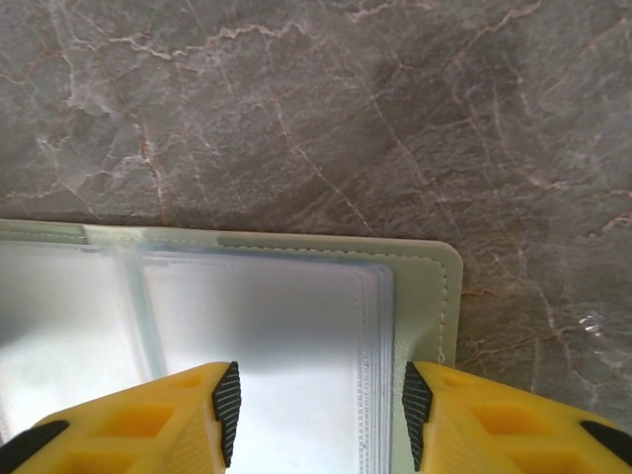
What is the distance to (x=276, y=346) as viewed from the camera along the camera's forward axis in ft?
0.337

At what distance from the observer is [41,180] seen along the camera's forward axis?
0.366 ft

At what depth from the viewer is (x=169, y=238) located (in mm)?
104

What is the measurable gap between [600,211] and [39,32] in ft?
0.445

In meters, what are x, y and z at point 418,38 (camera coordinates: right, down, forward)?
(0.019, -0.038, 0.074)

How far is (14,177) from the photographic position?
11.4cm

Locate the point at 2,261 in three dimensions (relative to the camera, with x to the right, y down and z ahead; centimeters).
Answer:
(-10.1, 0.9, 12.1)

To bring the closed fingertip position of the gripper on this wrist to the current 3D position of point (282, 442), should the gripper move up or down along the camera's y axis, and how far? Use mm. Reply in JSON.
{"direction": "down", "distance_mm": 26}

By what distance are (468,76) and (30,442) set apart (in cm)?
9.6

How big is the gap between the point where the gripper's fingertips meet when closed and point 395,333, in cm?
2.1

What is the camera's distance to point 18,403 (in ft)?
0.454

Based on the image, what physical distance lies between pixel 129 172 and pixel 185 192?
17 millimetres

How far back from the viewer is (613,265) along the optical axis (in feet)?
0.255

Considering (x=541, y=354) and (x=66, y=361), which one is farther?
(x=66, y=361)

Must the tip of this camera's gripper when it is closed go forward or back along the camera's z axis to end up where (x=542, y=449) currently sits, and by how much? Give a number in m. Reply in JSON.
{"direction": "back", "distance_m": 0.037}

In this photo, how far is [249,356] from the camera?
0.346 ft

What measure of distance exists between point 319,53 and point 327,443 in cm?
10.1

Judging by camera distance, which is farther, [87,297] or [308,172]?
[87,297]

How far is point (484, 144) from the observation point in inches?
3.03

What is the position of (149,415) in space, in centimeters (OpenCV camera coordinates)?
(-3.1, 3.3, 7.0)

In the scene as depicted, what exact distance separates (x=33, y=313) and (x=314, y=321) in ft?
0.308

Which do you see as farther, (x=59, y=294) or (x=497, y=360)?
(x=59, y=294)

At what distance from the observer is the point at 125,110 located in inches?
3.80

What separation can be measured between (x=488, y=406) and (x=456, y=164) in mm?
47

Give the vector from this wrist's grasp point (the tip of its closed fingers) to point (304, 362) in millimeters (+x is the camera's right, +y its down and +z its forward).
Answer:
(-4, -1, 9)
